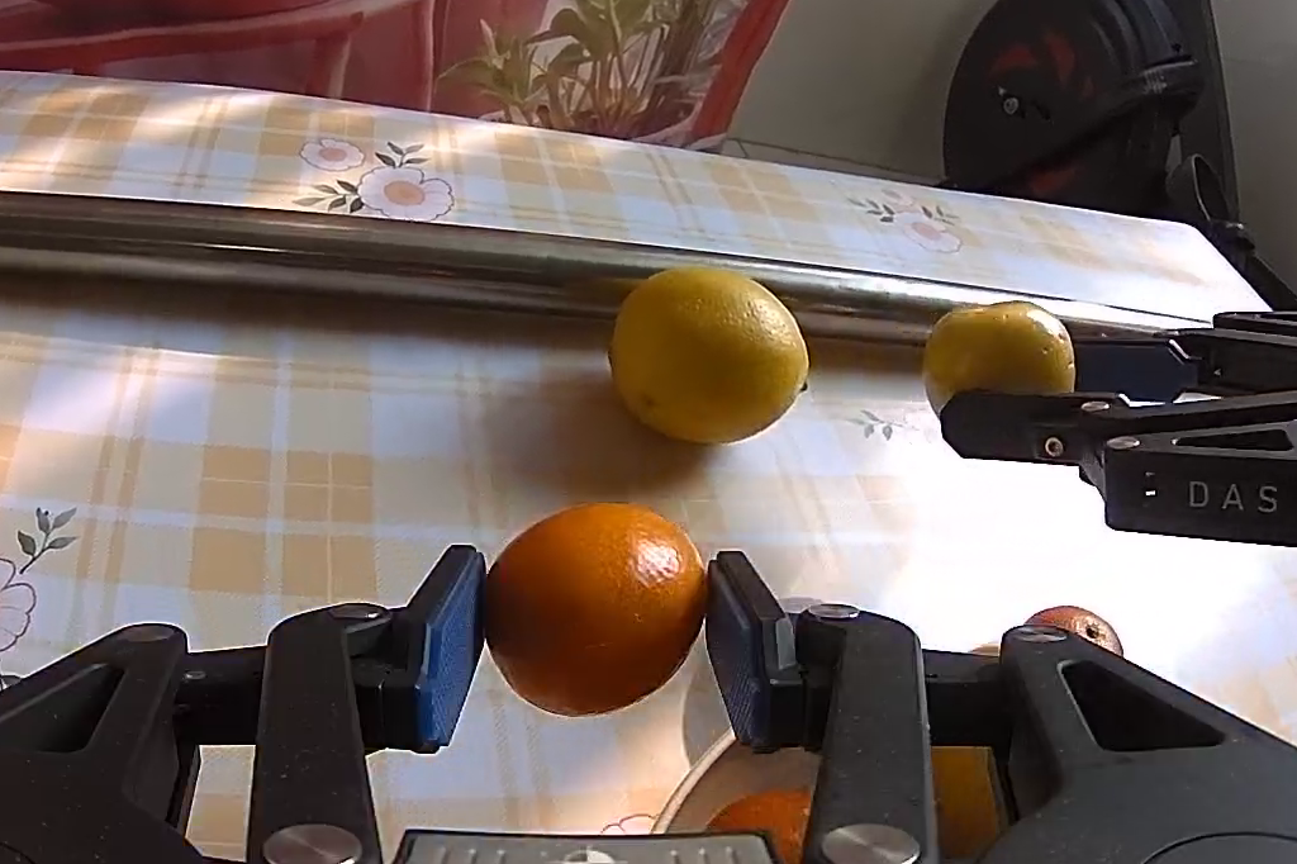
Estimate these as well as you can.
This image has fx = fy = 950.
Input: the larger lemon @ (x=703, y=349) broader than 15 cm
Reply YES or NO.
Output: NO
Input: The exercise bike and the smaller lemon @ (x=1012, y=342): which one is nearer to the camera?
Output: The smaller lemon
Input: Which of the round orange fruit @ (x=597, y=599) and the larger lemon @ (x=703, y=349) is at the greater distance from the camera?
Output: The larger lemon
